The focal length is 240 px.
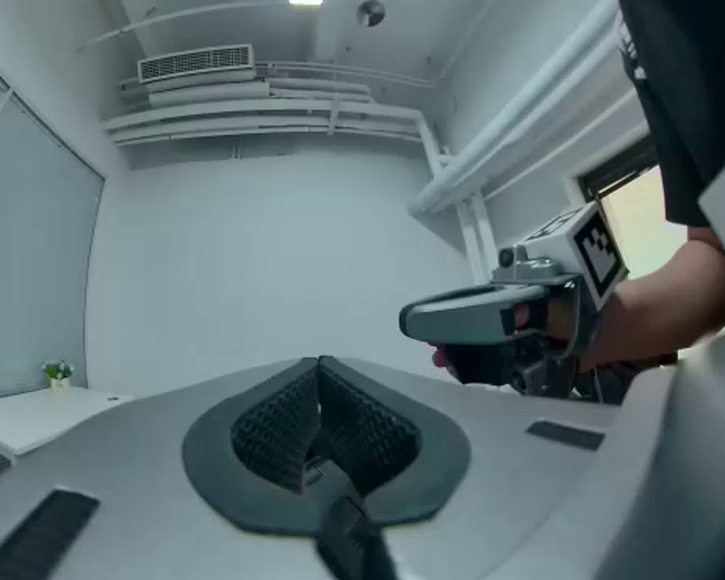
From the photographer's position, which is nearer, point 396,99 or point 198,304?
point 198,304

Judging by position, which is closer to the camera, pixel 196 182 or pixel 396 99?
pixel 196 182

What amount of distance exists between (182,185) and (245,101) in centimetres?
92.2

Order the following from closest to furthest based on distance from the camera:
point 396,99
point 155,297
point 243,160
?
point 155,297 < point 243,160 < point 396,99

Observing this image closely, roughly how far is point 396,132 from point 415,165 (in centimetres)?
40.6

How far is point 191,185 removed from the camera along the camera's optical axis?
1.575m

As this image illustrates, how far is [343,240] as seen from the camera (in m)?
1.943

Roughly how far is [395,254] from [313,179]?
100.1cm

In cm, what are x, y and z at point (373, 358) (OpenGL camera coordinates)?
(9.3, -54.3, -189.7)

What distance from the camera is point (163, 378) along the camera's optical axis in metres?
1.358

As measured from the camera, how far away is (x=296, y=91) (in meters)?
1.527

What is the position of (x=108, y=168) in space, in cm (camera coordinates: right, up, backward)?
(-207.0, 93.9, -109.3)

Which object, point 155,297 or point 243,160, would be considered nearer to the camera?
point 155,297

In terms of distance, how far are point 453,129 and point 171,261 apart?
120.03 inches

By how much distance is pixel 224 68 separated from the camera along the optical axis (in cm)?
104.3

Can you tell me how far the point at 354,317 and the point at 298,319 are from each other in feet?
1.452

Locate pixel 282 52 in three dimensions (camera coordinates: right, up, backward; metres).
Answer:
(-0.659, 2.201, -1.445)

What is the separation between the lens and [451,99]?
6.742 ft

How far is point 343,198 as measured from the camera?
78.84 inches

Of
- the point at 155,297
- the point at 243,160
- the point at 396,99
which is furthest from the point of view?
the point at 396,99

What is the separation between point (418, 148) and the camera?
240.3 cm

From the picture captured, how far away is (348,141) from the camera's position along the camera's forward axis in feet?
6.930

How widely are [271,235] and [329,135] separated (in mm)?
1248
